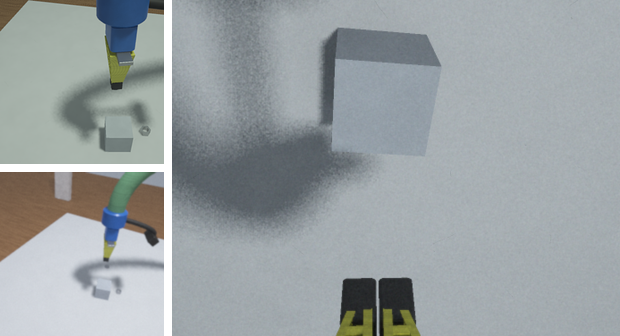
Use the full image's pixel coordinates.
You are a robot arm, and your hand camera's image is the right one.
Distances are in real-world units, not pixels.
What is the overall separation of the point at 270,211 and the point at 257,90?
0.095m

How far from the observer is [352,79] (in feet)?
0.665

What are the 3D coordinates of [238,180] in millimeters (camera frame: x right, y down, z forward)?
(-109, 9, 289)

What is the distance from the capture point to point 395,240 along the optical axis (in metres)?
0.333

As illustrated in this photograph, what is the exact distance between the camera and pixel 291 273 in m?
0.344

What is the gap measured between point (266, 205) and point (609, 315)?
0.336 metres

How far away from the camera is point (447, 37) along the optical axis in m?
0.247

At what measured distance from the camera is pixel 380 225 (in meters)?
0.323

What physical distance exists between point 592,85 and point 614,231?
137 millimetres

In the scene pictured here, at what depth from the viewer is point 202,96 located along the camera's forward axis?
252 millimetres

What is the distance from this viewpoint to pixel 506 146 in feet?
0.959

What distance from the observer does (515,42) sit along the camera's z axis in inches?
9.93

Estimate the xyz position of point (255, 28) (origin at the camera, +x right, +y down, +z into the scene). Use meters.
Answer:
(-0.078, -0.077, 0.234)

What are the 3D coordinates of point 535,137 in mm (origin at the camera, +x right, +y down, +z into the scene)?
(93, -21, 290)

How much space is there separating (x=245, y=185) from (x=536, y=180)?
0.207 m

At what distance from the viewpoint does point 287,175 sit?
0.290m
